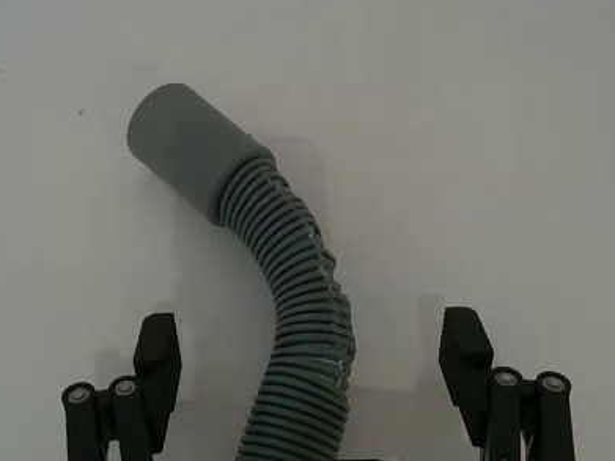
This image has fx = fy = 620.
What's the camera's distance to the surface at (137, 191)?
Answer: Measured from the camera, the surface at (137, 191) is 213 millimetres away.
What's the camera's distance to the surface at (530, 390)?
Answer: Measured from the camera, the surface at (530, 390) is 150 millimetres away.
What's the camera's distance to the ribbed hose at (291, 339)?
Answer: Measured from the camera, the ribbed hose at (291, 339) is 164 millimetres away.
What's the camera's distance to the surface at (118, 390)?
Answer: Measured from the camera, the surface at (118, 390) is 149 millimetres away.
